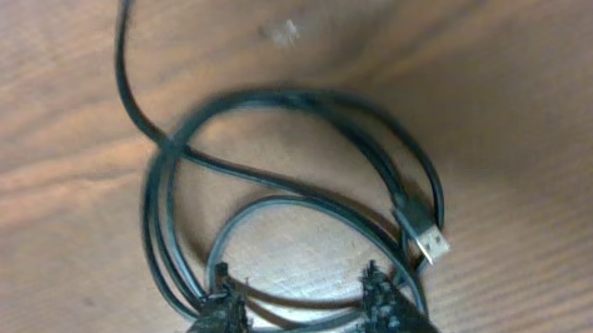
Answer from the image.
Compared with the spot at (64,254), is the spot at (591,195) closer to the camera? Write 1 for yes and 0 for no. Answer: 1
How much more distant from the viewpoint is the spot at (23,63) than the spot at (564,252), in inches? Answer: How much farther the spot at (23,63) is than the spot at (564,252) from the camera: 1.8 inches.
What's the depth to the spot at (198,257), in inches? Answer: In camera coordinates, the spot at (198,257) has a depth of 8.7 inches.
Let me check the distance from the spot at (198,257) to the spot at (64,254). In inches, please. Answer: The distance of the spot at (198,257) from the spot at (64,254) is about 3.2 inches.
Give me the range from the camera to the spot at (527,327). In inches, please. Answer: The estimated depth of the spot at (527,327) from the camera is 7.7 inches.
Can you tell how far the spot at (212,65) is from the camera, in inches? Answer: The distance between the lens and the spot at (212,65) is 9.0 inches.
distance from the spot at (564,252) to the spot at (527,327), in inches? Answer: As the crow flies, the spot at (564,252) to the spot at (527,327) is 1.6 inches.
